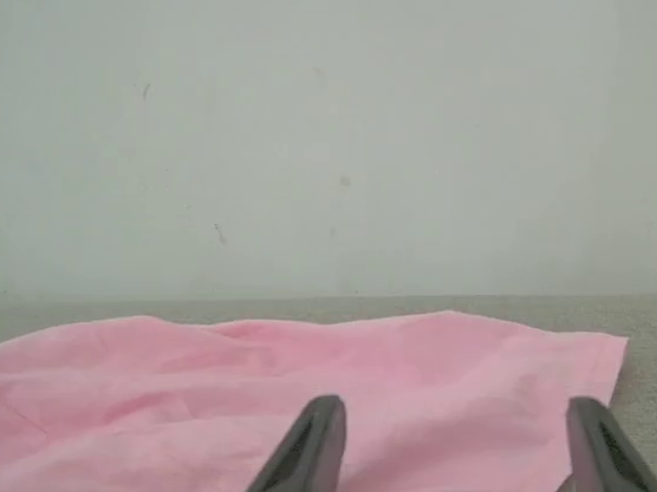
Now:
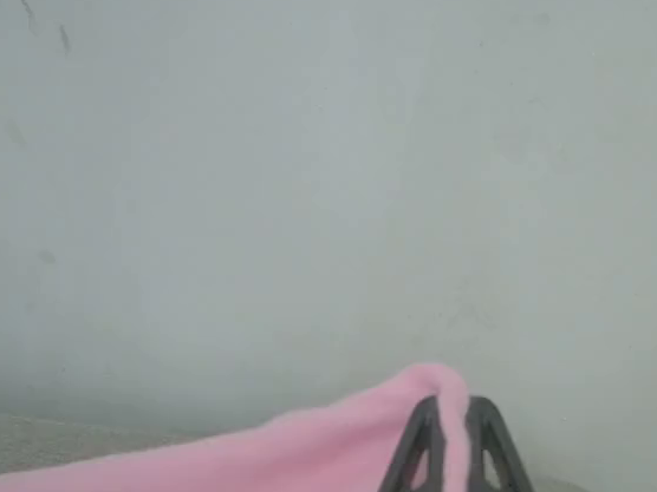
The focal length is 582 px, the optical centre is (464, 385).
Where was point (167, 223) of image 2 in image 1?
[421, 128]
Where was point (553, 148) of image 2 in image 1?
out of view
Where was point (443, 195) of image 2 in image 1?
[645, 34]
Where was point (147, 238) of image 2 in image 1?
[407, 147]
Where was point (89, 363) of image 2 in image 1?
[370, 280]
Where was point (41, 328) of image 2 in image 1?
[335, 252]
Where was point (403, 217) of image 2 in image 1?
[612, 67]
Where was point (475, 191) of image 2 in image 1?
out of view
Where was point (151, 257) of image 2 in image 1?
[411, 164]
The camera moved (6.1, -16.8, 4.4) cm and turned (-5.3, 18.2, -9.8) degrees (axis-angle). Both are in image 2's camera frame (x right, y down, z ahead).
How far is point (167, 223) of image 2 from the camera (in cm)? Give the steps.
Match in image 1: (421, 128)
Lens distortion: small
Without the rotation = (421, 128) rotated by (5.3, -18.2, 9.8) degrees = (274, 19)
Parallax in y = 19 - 223 = -204 px
Pixels from centre = 19 - 385 = -366 px
Depth = (focal length × move down - pixels from centre × move ahead) / parallax = (582 × (-16.8) - (-366) × 4.4) / (-204) = (-9777.6 - (-1610.4)) / (-204) = -8167.2 / (-204) = 40.0 cm
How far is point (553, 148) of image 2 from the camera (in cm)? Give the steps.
Match in image 1: out of view, so can't triangulate
Depth ≈ 40.1 cm
